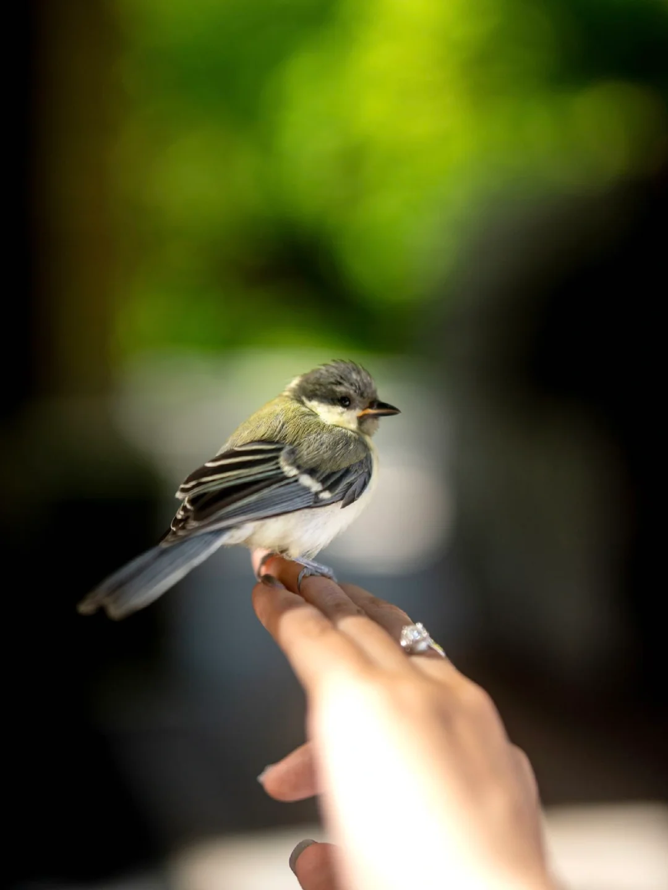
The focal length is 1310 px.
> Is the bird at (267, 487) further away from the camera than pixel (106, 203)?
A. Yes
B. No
B. No
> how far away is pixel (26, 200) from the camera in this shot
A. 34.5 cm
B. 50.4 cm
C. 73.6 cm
B. 50.4 cm
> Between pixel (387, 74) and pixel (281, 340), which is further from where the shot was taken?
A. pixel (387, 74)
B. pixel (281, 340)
A. pixel (387, 74)
